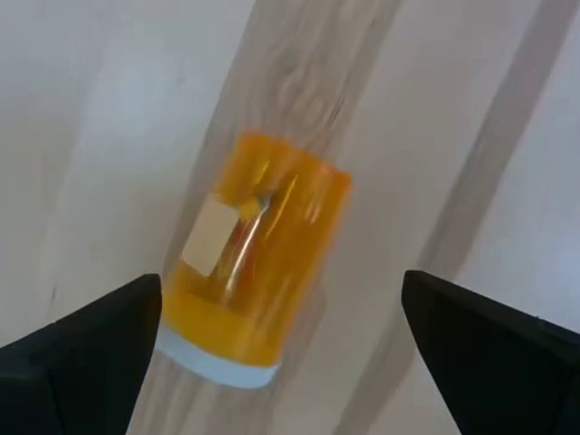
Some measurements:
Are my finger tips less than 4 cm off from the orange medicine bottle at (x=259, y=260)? Yes
